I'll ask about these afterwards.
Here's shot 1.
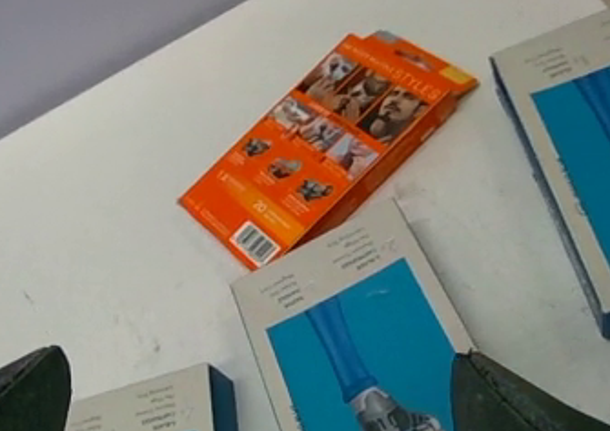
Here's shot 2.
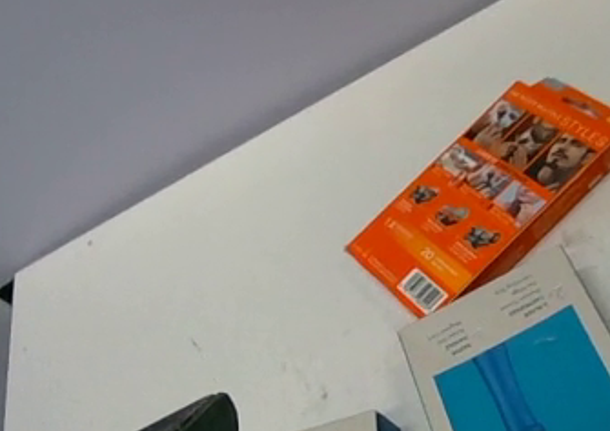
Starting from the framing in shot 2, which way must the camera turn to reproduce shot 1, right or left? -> right
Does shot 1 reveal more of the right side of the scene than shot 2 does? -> yes
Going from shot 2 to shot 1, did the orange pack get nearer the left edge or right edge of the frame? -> left edge
